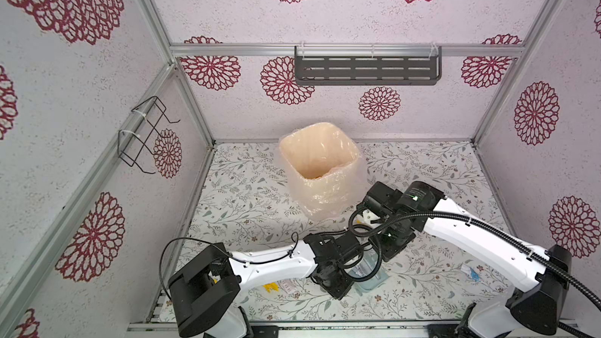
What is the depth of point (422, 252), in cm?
91.9
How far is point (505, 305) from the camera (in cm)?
50.4
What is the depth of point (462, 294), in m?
0.84
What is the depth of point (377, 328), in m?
0.79
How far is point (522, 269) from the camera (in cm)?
42.5
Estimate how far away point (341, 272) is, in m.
0.70
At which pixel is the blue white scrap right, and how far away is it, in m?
(468, 270), 0.869 m
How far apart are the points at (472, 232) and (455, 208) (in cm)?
4.6
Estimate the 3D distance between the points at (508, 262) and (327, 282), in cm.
41.2
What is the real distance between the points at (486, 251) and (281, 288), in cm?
60.5
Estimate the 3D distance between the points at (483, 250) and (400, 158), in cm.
74.1
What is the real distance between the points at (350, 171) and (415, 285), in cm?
40.2
